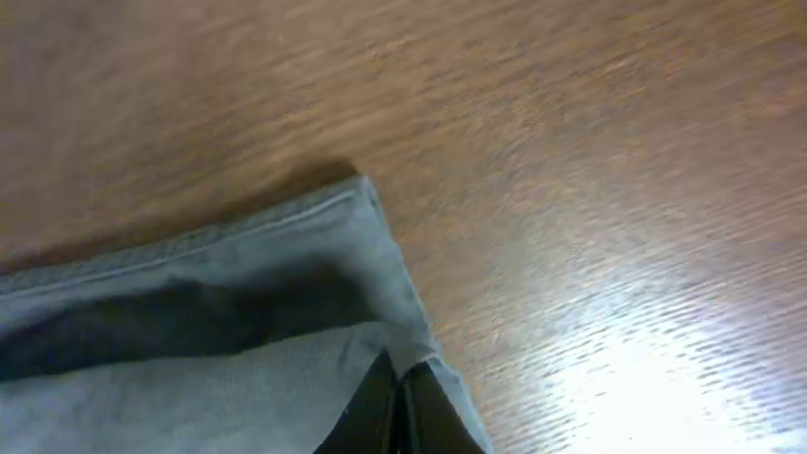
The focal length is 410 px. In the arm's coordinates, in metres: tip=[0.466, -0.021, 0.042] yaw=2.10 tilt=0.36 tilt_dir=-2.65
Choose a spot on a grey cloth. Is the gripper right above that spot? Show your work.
Grey cloth: pixel (247, 386)
Spot straight below the gripper: (398, 315)
Error right in the picture: about -0.053 m
Error up in the picture: about -0.026 m
Picture right, in the arm's axes = (cos(yaw), sin(yaw)) = (cos(2.10), sin(2.10)) = (-0.505, 0.863)
Picture up, in the arm's axes = (-sin(yaw), cos(yaw)) = (-0.863, -0.505)
Move = error right * picture right + error up * picture up = -0.053 * (-0.505, 0.863) + (-0.026) * (-0.863, -0.505) = (0.049, -0.033) m
Target = tip + move = (0.466, -0.021) + (0.049, -0.033) = (0.515, -0.054) m
Distance to move = sqrt(0.049^2 + (-0.033)^2) = 0.059 m
Lined up (within 0.02 m)? 0.059 >= 0.02, so no
